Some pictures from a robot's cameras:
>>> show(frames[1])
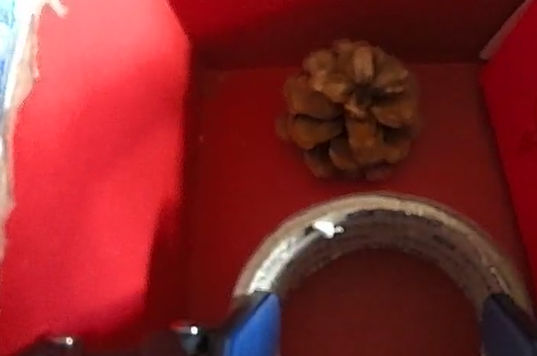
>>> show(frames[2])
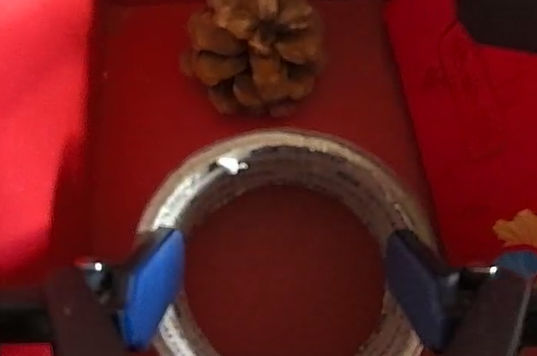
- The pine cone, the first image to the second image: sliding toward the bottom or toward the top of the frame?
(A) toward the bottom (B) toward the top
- B
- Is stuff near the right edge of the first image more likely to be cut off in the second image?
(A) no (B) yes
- A
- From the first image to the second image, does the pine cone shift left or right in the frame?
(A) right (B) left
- B
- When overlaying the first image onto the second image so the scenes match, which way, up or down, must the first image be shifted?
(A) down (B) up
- B
